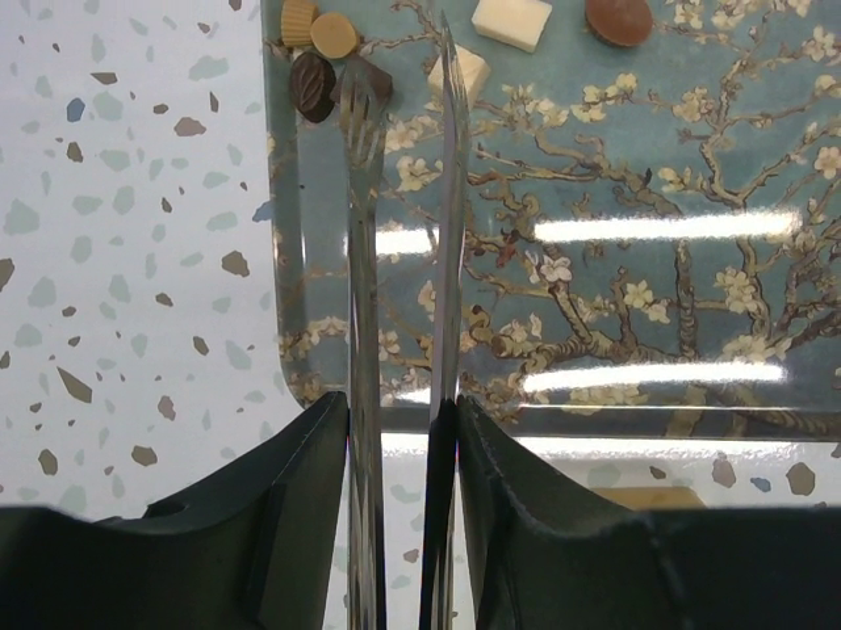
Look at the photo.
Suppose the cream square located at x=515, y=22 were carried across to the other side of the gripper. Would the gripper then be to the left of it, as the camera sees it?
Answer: no
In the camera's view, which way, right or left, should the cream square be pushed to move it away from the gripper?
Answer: right
